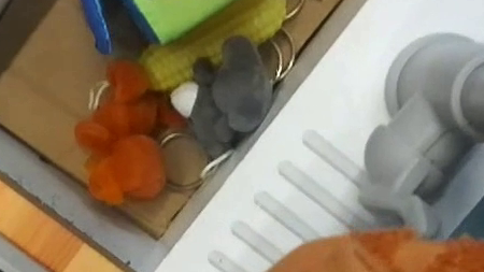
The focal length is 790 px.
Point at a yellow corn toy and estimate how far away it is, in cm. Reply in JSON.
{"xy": [217, 40], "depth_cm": 40.6}
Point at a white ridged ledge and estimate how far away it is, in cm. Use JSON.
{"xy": [345, 85], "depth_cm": 35.1}
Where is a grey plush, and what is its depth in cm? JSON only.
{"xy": [235, 89], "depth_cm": 39.8}
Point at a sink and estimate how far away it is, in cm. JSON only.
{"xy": [482, 196], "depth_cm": 30.9}
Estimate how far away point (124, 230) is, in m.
0.42
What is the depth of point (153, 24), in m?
0.36
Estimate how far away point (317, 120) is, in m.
0.35
